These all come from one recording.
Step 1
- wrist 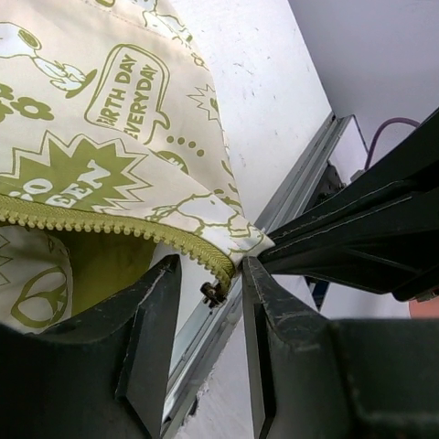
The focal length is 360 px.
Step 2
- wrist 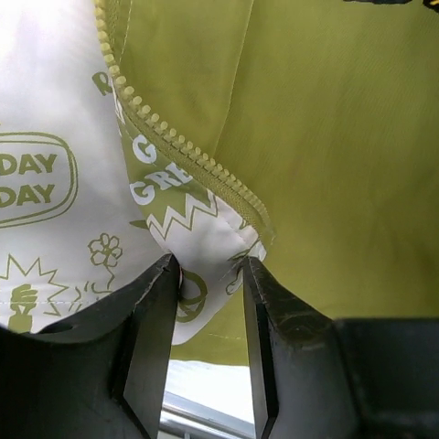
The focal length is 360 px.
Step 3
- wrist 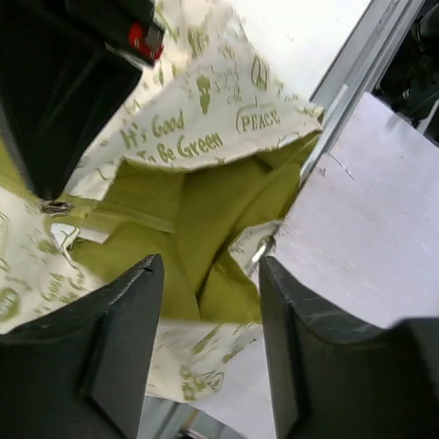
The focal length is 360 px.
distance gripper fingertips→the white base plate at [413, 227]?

33.6 cm

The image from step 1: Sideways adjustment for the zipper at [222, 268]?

right by 0.5 cm

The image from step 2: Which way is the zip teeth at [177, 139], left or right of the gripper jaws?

left

